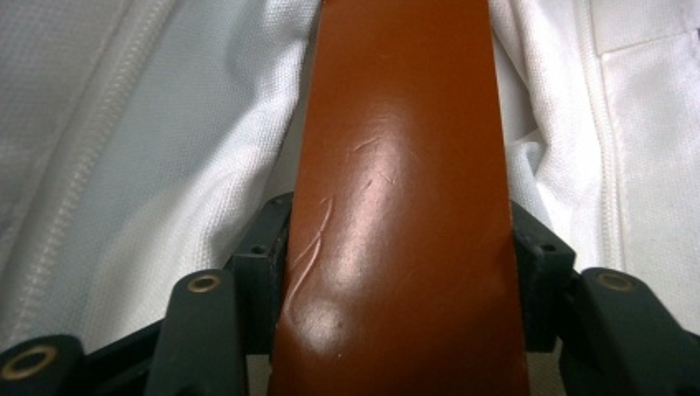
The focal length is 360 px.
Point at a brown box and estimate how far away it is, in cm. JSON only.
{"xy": [405, 149], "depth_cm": 8.4}
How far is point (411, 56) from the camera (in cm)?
9.3
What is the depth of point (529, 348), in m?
0.07
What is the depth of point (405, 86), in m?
0.09
